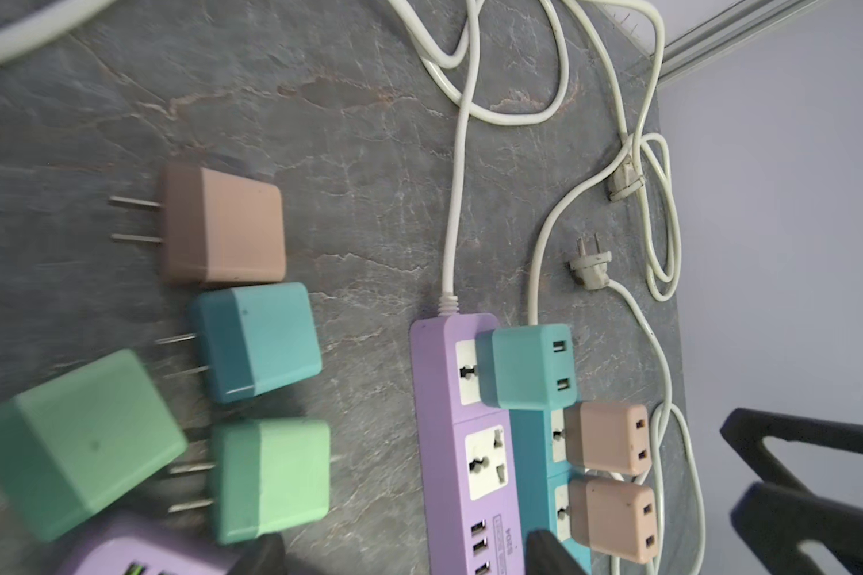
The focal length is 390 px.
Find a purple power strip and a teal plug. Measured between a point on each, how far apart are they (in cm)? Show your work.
Purple power strip: pixel (477, 560), depth ≈ 21.5 cm
Teal plug: pixel (526, 356), depth ≈ 20.0 cm
Difference across the image ≈ 10.9 cm
Depth difference = 21.5 - 20.0 = 1.5 cm
Distance = sqrt(difference across the image^2 + depth difference^2) = sqrt(10.9^2 + 1.5^2) = 11.0 cm
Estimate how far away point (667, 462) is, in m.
0.457
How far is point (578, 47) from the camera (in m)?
0.398
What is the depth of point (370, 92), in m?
0.235
